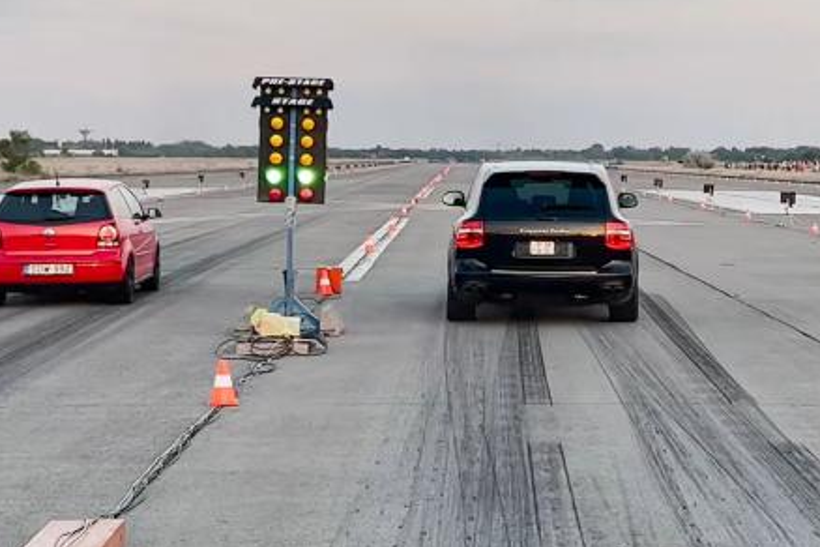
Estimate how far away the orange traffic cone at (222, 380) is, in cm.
984.4
